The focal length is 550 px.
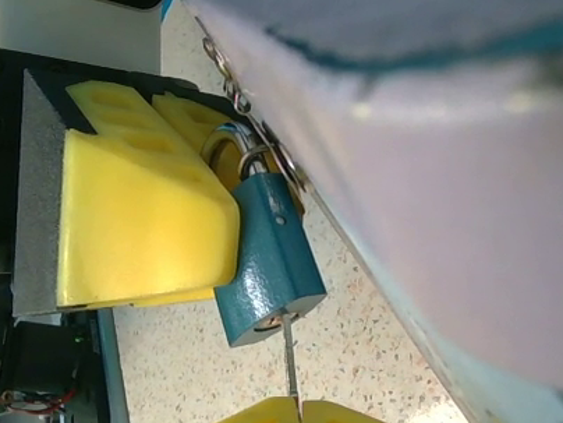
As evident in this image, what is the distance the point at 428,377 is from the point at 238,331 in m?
0.131

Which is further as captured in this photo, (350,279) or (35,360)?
(35,360)

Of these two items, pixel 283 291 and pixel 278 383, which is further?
pixel 278 383

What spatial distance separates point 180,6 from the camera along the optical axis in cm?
57.0

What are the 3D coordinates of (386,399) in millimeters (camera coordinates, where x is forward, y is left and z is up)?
(219, -43, -76)

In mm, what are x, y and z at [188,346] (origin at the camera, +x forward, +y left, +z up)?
(369, 63, -92)

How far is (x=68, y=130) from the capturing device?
0.101 meters

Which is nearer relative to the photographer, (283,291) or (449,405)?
(283,291)

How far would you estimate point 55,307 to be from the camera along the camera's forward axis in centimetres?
10.6

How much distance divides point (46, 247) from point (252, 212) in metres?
0.043

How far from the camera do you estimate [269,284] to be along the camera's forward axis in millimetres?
95

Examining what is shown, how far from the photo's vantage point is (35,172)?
0.376 feet

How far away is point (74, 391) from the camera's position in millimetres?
501

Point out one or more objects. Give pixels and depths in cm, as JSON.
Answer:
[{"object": "padlock", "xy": [266, 253], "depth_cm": 9.7}]

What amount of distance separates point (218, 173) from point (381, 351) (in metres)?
0.141

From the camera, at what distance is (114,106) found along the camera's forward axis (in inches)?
4.91

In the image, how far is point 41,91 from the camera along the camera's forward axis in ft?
0.372
